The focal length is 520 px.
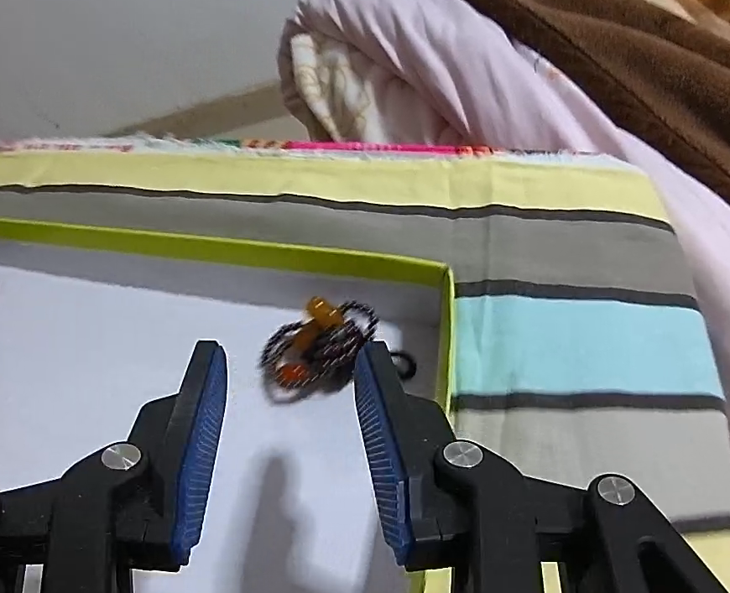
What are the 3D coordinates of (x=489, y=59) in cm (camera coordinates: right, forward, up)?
(10.7, 37.9, 18.7)

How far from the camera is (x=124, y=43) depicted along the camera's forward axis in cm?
97.8

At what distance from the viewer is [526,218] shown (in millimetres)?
240

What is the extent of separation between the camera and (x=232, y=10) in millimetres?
1033

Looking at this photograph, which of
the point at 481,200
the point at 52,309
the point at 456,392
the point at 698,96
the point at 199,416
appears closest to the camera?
the point at 199,416

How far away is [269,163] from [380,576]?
0.218 m

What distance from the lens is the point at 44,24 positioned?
859 millimetres

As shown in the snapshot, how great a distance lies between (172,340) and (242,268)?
0.140ft

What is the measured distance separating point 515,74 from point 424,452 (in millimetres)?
362

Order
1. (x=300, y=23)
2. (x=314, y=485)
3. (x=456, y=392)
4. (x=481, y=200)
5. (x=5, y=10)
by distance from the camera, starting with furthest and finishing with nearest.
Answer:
(x=5, y=10), (x=300, y=23), (x=481, y=200), (x=456, y=392), (x=314, y=485)

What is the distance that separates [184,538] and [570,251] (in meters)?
0.204

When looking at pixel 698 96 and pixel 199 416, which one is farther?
pixel 698 96

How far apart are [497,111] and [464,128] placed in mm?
37

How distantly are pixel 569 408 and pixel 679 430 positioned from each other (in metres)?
0.048

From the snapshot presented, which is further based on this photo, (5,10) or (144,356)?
(5,10)

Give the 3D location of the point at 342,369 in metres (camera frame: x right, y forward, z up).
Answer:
(-0.008, 0.192, -0.027)

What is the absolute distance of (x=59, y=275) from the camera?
224 millimetres

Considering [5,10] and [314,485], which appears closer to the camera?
[314,485]

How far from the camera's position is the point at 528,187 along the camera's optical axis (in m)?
0.254

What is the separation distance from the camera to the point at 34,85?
94.8 cm

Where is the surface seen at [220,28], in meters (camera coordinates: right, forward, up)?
(-0.326, 1.051, 0.624)

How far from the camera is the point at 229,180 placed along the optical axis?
269mm

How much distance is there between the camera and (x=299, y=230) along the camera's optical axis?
24.4 cm
